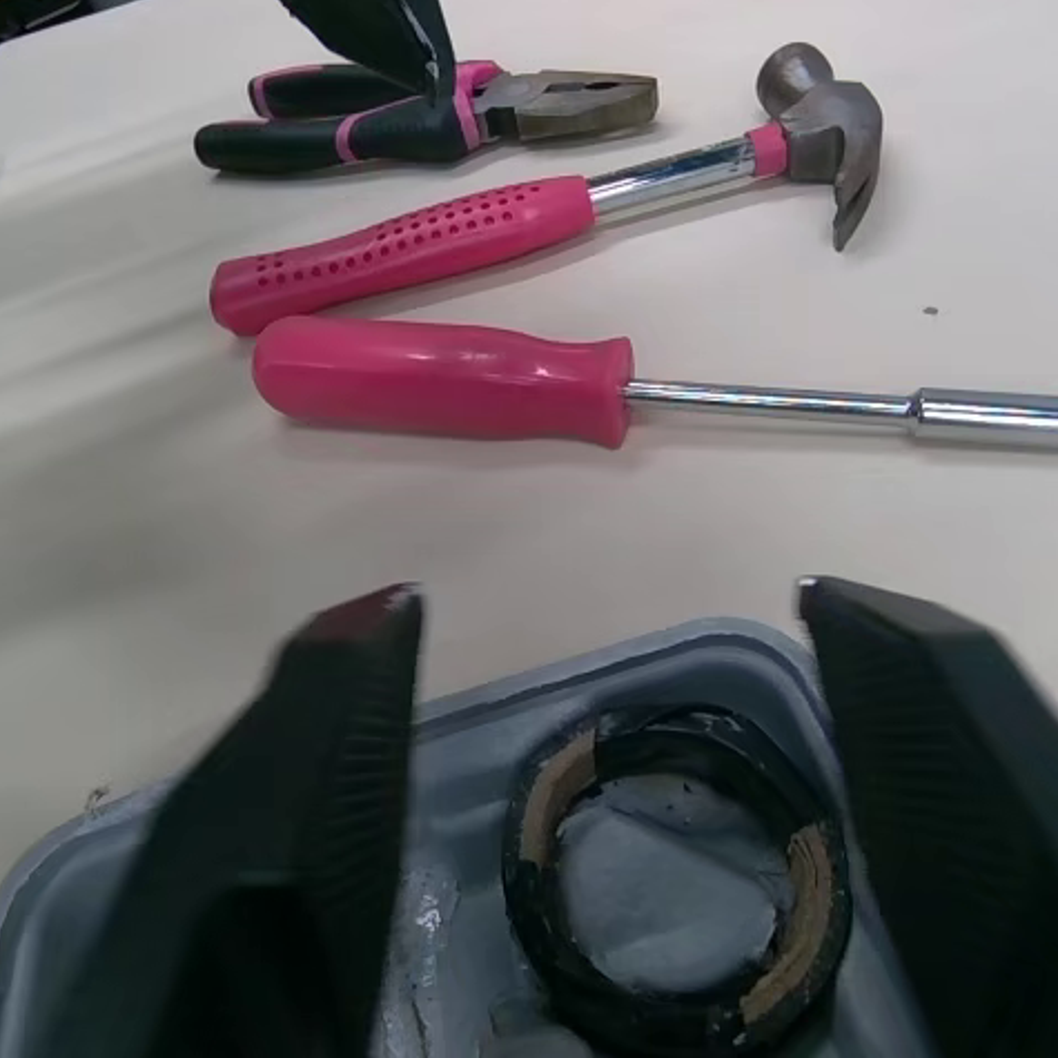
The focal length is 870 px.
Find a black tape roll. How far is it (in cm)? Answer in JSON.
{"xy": [738, 1014], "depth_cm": 10.0}
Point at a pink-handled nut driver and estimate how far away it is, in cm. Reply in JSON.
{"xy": [823, 132], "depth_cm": 22.9}
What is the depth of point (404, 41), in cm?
12.0
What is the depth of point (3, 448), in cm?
24.6
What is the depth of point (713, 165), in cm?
24.0
